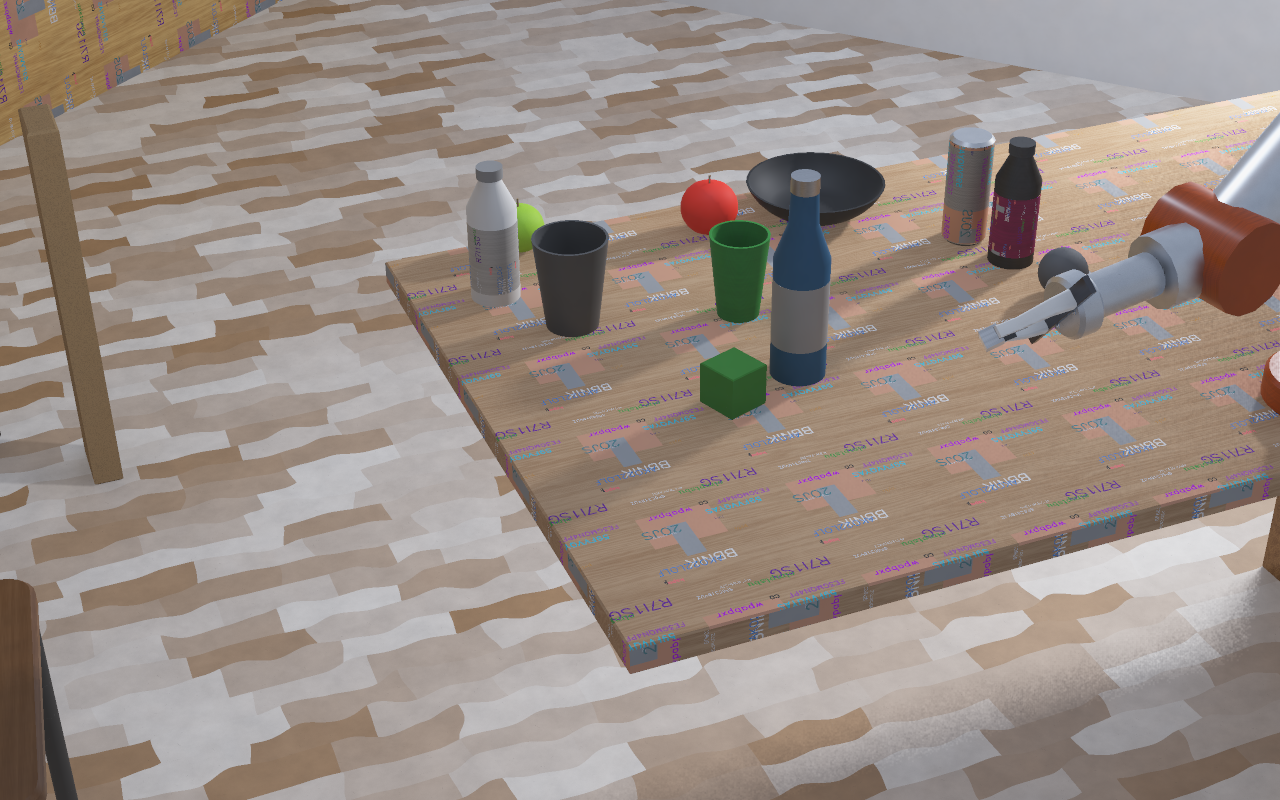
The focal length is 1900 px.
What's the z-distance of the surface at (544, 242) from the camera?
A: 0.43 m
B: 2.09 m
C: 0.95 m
B
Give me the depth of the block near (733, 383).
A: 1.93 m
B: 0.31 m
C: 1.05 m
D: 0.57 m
A
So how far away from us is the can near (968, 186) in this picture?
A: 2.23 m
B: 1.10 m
A
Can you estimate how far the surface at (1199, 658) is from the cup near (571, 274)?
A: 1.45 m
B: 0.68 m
A
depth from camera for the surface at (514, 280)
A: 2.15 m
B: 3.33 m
A
